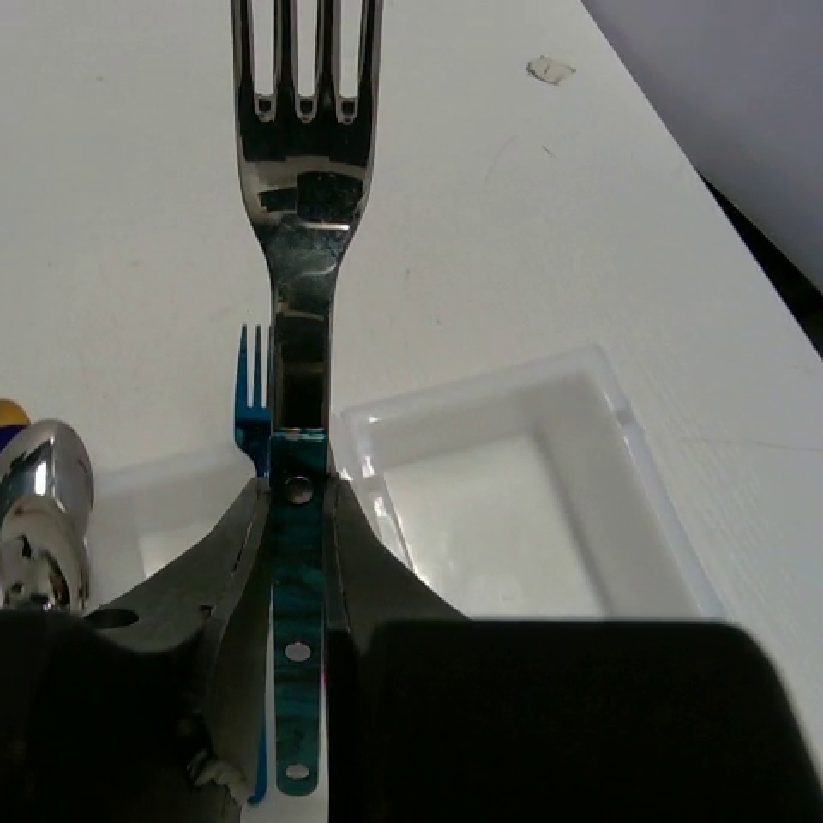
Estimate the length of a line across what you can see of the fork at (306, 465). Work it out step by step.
Real size: about 14.3 cm
Edges: (306, 98), (306, 792)
Size in the image = 792 - 98 = 694 px
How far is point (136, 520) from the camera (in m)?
0.314
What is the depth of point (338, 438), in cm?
28.1
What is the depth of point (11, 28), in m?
0.477
